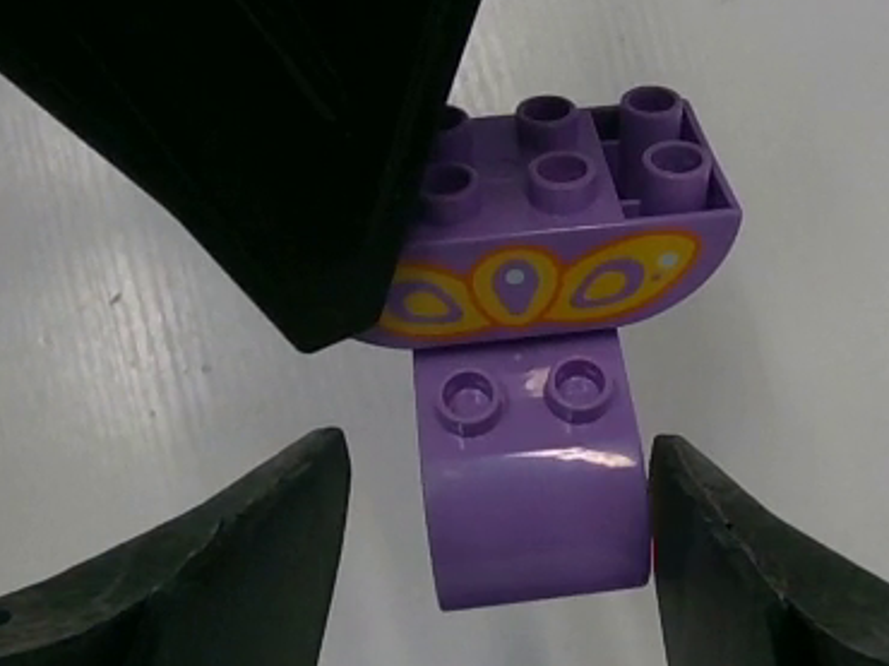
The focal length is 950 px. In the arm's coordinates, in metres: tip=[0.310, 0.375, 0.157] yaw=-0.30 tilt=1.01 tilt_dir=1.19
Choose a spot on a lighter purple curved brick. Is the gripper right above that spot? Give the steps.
Lighter purple curved brick: at (534, 489)
Spot straight below the gripper: (495, 453)
Gap right in the image ≈ 0.003 m
Gap up in the image ≈ -0.004 m
Image right, in the arm's axes = (cos(yaw), sin(yaw)) = (cos(-0.30), sin(-0.30)) = (0.955, -0.296)
Image up, in the arm's axes = (-sin(yaw), cos(yaw)) = (0.296, 0.955)
Move = gap right × image right + gap up × image up = 0.003 × (0.955, -0.296) + (-0.004) × (0.296, 0.955) = (0.002, -0.005) m
Target = tip + move = (0.310, 0.375) + (0.002, -0.005) = (0.312, 0.370) m
Distance to move = √(0.002² + (-0.005)²) = 0.005 m
Lined up (within 0.02 m)? 0.005 < 0.02, so yes
